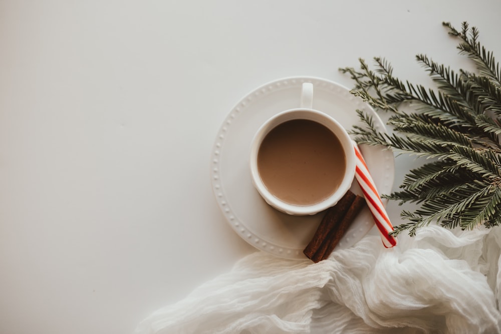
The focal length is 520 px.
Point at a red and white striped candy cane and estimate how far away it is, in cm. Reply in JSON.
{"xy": [373, 200], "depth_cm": 45.8}
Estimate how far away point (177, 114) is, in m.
0.519
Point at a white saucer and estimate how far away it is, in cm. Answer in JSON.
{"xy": [239, 174], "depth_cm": 47.4}
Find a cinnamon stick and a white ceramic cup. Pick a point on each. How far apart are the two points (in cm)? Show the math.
Cinnamon stick: pixel (328, 223), depth ≈ 46.6 cm
White ceramic cup: pixel (311, 116), depth ≈ 45.0 cm
Offset across the image ≈ 9.5 cm
Depth offset = 46.6 − 45.0 = 1.6 cm
Straight-line distance = √(offset across the image² + depth offset²) = √(9.5² + 1.6²) = 9.6 cm
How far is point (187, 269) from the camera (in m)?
0.511
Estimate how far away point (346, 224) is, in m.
0.471
